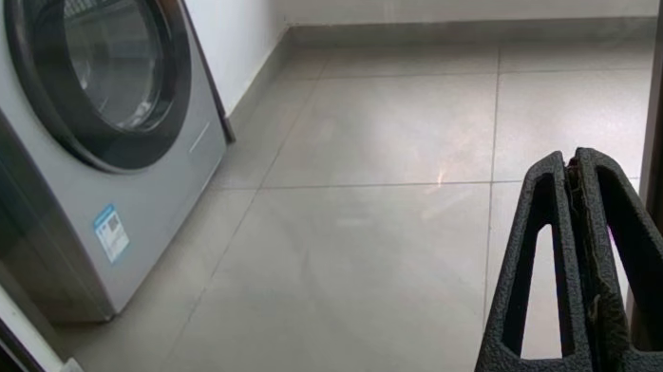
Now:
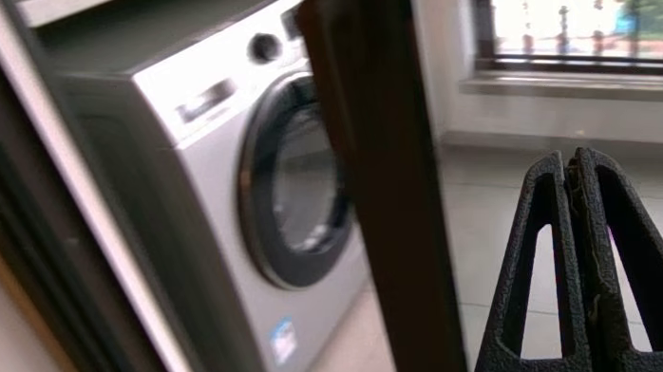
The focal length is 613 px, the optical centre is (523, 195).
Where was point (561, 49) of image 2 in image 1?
out of view
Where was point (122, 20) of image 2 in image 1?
out of view
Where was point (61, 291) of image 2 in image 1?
out of view
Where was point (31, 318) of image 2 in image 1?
out of view
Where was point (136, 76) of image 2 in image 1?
out of view
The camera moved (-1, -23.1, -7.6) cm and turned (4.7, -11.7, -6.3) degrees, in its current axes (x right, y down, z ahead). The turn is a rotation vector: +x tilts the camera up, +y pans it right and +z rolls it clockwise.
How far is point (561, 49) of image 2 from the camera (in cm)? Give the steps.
In image 1: out of view, so can't triangulate
Estimated depth ≈ 228.4 cm
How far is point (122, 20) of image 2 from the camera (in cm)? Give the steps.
In image 1: out of view, so can't triangulate
Estimated depth ≈ 126.5 cm
